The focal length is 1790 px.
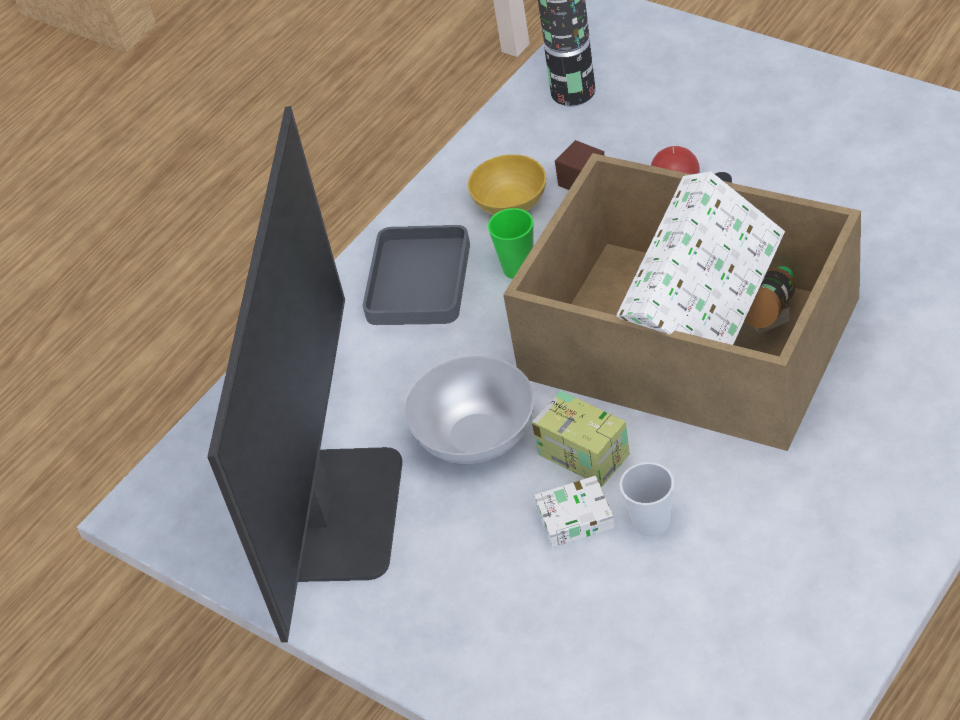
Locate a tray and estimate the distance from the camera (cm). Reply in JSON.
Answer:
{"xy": [417, 275], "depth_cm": 270.9}

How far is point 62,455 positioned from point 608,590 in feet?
4.871

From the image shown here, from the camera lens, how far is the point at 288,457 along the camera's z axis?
85.73 inches

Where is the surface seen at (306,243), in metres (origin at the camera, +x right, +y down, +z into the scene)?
(-0.224, -0.150, 2.311)

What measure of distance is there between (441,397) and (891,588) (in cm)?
67.3

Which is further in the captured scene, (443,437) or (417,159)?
(417,159)

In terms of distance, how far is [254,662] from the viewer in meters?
3.023

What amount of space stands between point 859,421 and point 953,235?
382 mm

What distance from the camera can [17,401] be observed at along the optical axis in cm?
352.0

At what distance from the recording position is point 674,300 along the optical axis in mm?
2331

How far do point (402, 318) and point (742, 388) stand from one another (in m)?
0.557

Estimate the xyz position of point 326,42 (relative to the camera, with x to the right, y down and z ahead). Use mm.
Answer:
(-357, -739, 4168)

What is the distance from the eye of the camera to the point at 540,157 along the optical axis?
2.856 m

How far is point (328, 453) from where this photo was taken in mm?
2485

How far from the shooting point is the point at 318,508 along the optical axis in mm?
2367

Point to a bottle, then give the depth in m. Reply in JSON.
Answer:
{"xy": [771, 297], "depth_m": 2.409}

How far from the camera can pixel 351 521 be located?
2398 mm

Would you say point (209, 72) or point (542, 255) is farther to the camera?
point (209, 72)
